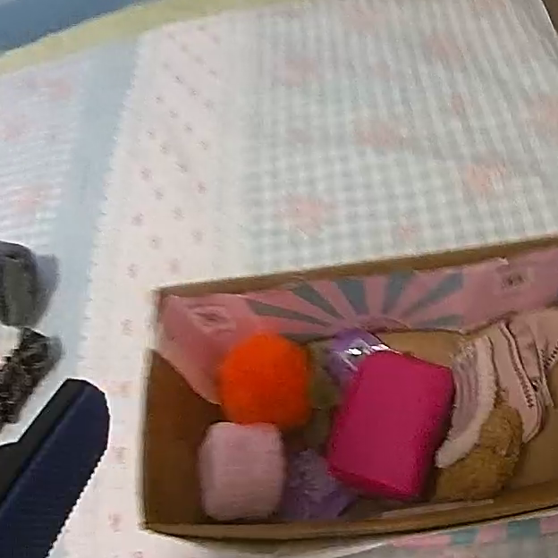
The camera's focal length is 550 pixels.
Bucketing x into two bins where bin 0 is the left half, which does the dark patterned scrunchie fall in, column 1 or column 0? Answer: column 0
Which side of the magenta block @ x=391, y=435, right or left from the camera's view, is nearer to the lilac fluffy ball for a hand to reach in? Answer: left
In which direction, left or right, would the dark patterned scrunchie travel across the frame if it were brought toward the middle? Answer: right
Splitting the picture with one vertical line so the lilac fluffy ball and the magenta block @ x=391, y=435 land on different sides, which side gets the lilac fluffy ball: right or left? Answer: left
